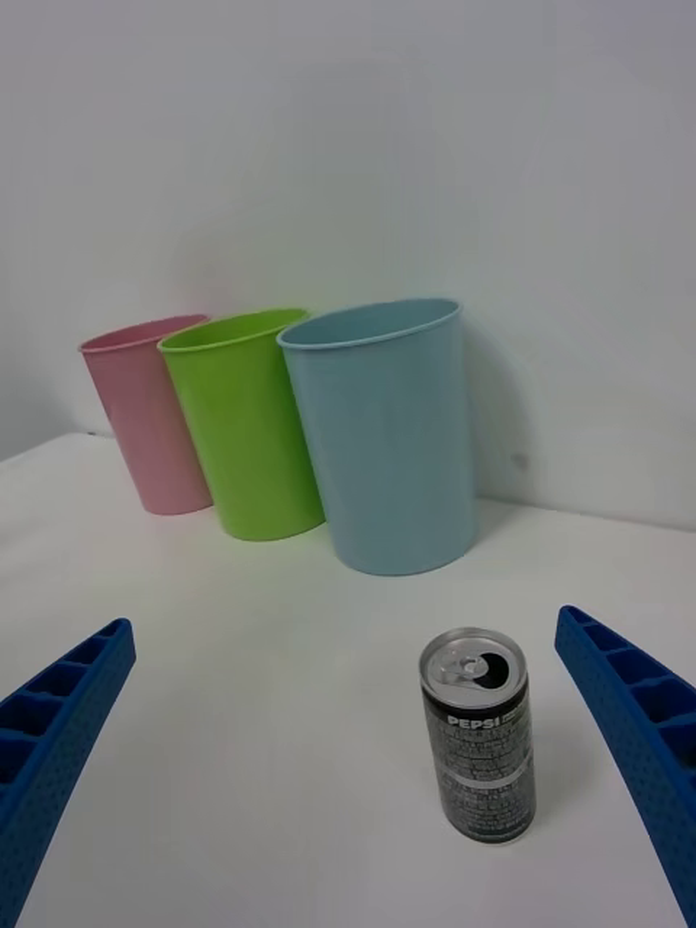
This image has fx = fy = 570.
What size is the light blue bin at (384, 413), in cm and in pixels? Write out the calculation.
Physical size ≈ 26.5 cm
Edge pixels: (363, 307), (434, 567)
Size in pixels = √((434 - 363)² + (567 - 307)²) = 270 px
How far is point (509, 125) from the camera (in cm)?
45.7
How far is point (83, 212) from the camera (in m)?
0.82
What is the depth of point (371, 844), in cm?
30.8
